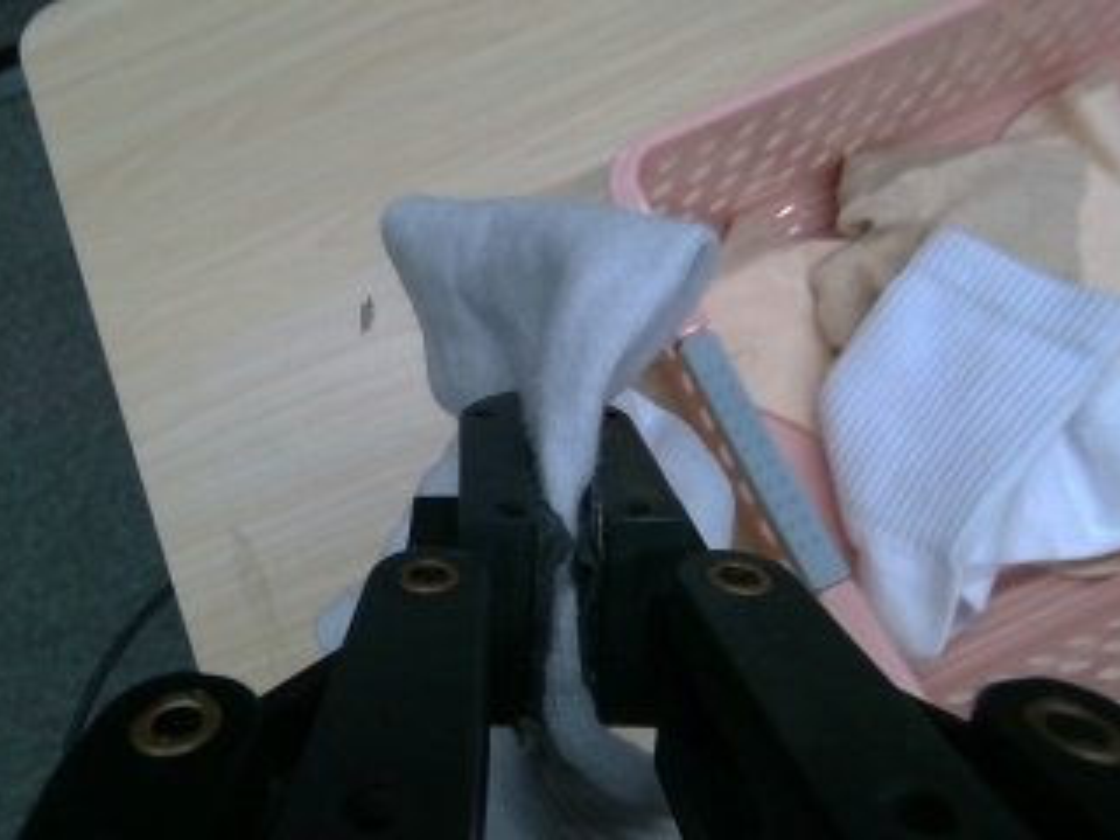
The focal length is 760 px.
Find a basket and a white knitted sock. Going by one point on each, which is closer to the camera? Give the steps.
Basket: at (932, 85), depth: about 28.3 cm
White knitted sock: at (981, 376), depth: about 25.7 cm
Compare the depths: 25.7 < 28.3
Answer: white knitted sock
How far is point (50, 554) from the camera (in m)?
0.955
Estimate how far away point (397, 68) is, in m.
0.351
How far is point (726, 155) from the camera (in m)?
0.264
